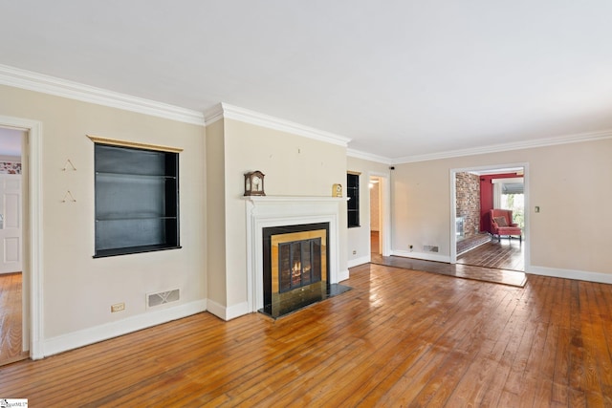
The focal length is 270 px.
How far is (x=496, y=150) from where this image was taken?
569 centimetres

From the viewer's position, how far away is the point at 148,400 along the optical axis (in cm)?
198

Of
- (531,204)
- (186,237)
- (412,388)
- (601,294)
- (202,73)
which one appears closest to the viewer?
(412,388)

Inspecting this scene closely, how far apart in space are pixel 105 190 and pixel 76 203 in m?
0.37

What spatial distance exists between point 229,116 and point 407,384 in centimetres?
329

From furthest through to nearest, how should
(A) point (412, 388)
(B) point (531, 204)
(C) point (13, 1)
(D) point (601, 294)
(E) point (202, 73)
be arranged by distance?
(B) point (531, 204), (D) point (601, 294), (E) point (202, 73), (A) point (412, 388), (C) point (13, 1)

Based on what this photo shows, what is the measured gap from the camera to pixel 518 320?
3.24 meters

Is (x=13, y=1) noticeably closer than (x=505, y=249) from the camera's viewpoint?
Yes

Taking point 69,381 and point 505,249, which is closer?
point 69,381

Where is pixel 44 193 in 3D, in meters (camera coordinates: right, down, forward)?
(-2.47, -0.10, 2.58)

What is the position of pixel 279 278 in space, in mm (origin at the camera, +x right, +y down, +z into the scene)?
(-374, 1062, 3891)

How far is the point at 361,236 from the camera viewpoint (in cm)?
627

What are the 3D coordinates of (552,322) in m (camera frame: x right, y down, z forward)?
(2.87, 1.38, 3.18)

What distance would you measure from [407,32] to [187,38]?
156 centimetres

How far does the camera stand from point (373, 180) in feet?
27.0

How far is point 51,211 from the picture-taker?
2617 millimetres

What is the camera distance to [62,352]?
263 cm

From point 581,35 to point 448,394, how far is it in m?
2.78

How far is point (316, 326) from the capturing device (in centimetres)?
314

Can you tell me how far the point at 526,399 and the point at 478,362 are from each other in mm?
468

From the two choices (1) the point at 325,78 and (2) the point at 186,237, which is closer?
(1) the point at 325,78

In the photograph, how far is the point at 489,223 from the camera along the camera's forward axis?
10398 millimetres

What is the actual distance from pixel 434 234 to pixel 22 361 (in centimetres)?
706
